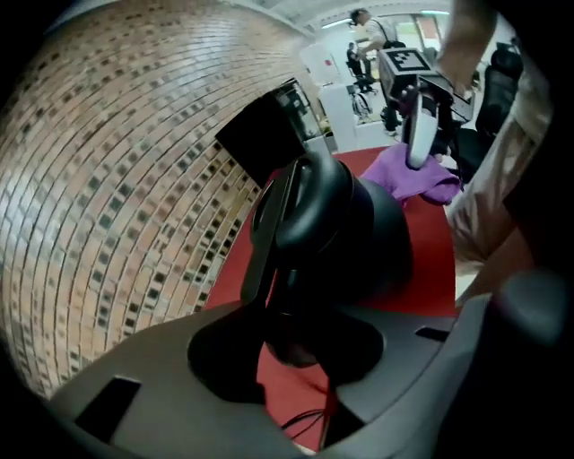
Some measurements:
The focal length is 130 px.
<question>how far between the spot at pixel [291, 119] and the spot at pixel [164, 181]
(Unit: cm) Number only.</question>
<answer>59.0</answer>
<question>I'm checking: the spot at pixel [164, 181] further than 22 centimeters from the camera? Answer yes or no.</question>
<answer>Yes</answer>
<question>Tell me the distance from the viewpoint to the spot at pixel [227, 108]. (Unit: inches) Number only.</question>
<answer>25.7</answer>
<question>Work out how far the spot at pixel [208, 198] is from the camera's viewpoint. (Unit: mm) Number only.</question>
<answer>627</answer>
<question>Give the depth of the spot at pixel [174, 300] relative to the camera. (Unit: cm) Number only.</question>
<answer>47.2</answer>
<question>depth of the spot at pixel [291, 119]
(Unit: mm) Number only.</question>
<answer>459</answer>
